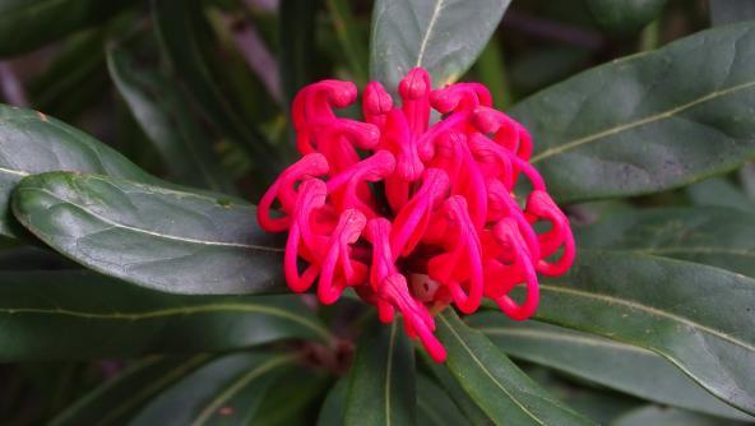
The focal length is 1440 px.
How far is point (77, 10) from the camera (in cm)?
37.4
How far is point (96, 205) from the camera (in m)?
0.261
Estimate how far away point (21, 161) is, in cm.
26.3
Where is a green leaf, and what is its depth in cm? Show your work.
Location: (601, 361)
Endpoints: (471, 318), (751, 417)
Size in pixels = sqrt((751 - 471)^2 + (417 - 318)^2) = 297 px
Actual size: about 7.2 cm
Depth = focal length * actual size / size in pixels = 1440 * 7.2 / 297 = 34.9 cm
